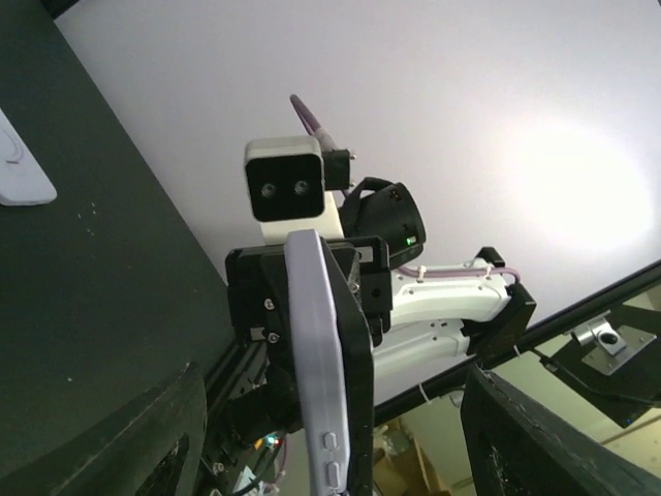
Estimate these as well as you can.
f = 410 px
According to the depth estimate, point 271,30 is 739 millimetres from the camera.
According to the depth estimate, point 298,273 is 126 millimetres from the camera.
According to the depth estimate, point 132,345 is 463 millimetres from the camera.
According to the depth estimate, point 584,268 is 787 millimetres from the camera.
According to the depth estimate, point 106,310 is 456 millimetres from the camera.
